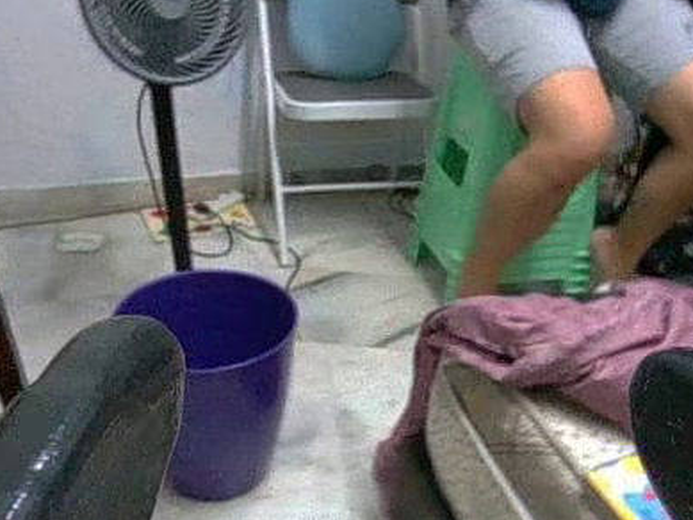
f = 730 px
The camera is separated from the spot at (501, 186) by 118.4cm.
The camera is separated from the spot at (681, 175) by 123.9cm.
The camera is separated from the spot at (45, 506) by 6.0cm.
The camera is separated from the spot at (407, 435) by 95.3cm.
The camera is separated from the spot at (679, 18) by 122.4cm.
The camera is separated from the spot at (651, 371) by 9.7cm.
